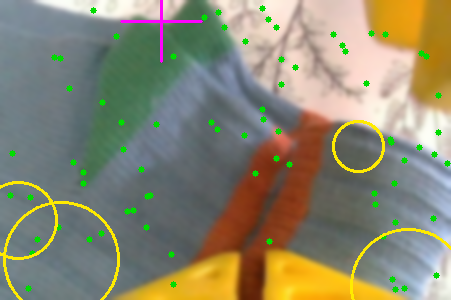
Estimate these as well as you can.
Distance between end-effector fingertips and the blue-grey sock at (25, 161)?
Close to 3.0 inches.

